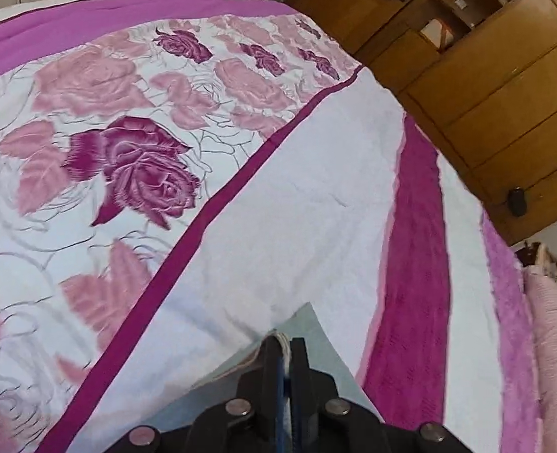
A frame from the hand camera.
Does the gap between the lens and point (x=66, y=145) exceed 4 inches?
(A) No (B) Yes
B
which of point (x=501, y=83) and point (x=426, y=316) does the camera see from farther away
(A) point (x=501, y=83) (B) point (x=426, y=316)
A
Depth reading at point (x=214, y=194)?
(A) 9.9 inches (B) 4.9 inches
A
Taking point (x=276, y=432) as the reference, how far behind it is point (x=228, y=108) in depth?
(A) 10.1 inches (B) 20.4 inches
A
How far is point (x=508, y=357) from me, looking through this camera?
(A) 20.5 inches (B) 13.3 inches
A
